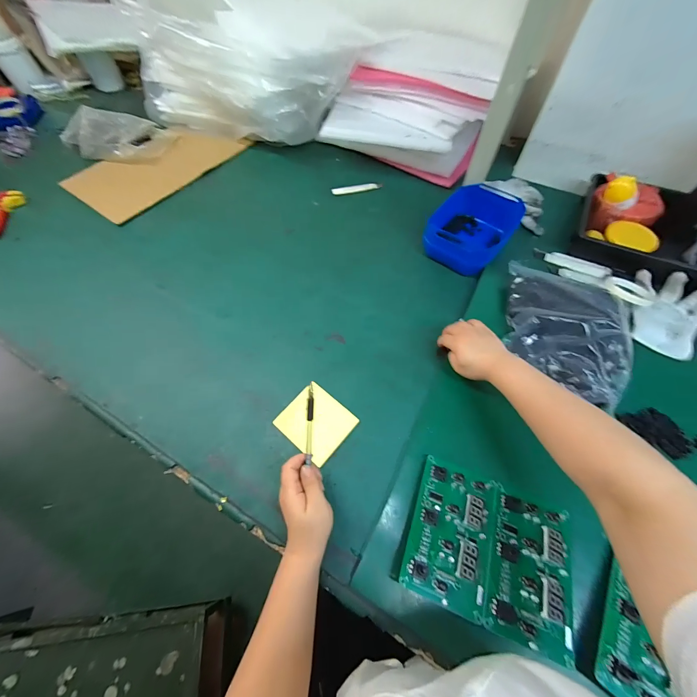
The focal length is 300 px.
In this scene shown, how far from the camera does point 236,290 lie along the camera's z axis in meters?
0.622

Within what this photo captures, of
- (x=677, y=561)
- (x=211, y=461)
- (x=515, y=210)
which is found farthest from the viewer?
(x=515, y=210)

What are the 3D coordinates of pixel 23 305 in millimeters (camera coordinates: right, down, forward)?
(-650, -87, 590)

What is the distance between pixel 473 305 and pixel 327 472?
0.415 metres

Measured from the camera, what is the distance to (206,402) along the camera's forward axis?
0.515 meters

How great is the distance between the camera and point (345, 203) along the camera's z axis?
0.761 m

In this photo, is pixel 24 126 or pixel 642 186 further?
pixel 24 126

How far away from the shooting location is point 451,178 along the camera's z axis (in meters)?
0.787

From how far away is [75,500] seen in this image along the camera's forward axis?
105.5 centimetres

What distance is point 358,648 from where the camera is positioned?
414 millimetres

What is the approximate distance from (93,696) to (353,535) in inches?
34.04

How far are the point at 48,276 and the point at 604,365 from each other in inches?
42.11

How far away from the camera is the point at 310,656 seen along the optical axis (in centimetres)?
33.9

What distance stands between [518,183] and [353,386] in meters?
0.682

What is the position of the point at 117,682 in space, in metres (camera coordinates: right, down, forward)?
(-0.549, 0.794, 0.702)

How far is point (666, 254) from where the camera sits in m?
0.692

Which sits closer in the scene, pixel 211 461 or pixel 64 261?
pixel 211 461

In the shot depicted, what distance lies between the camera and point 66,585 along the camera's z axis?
0.969 meters

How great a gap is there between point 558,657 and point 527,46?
848 mm

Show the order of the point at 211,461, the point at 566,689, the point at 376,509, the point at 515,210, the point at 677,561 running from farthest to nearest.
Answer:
the point at 515,210, the point at 211,461, the point at 376,509, the point at 677,561, the point at 566,689

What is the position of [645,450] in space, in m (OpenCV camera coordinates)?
(0.291, 0.100, 0.289)

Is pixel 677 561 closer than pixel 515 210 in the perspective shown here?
Yes

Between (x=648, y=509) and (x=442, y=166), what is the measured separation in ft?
2.748
